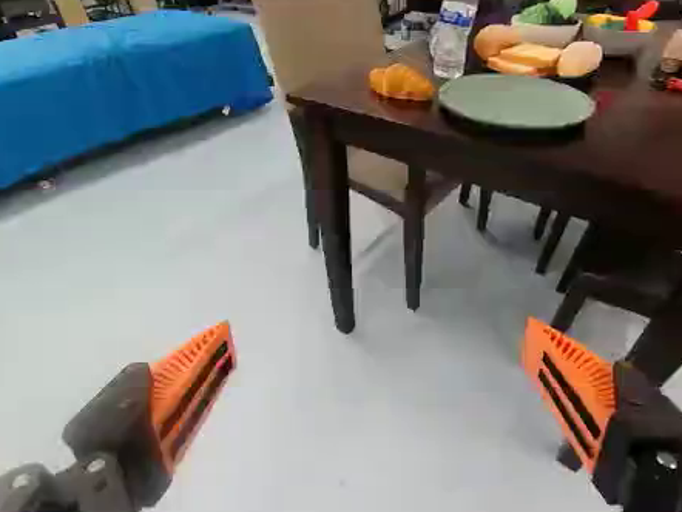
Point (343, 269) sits 42 inches from the camera.
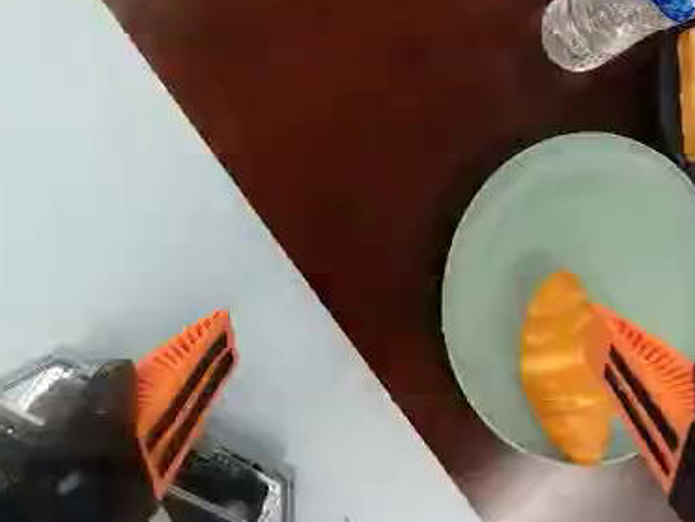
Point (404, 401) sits 13 inches from the camera.
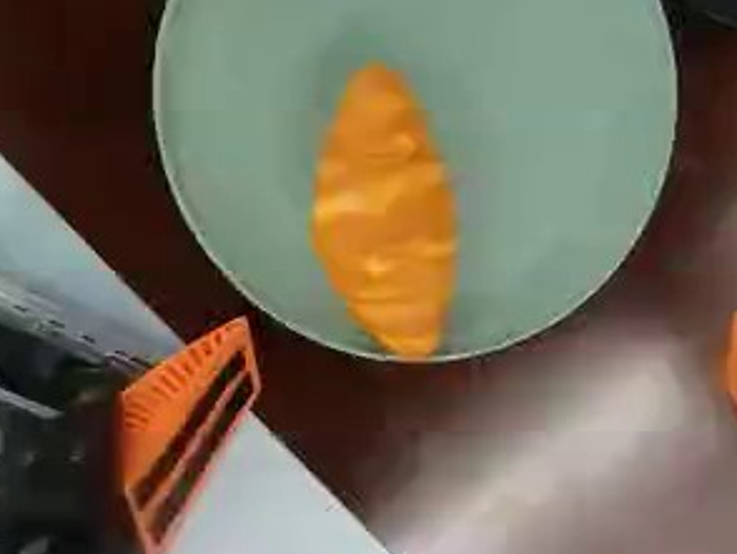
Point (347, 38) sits 11 inches from the camera.
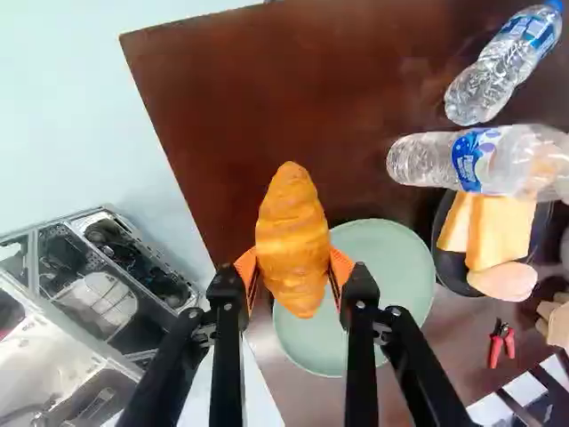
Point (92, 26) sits 29 inches from the camera.
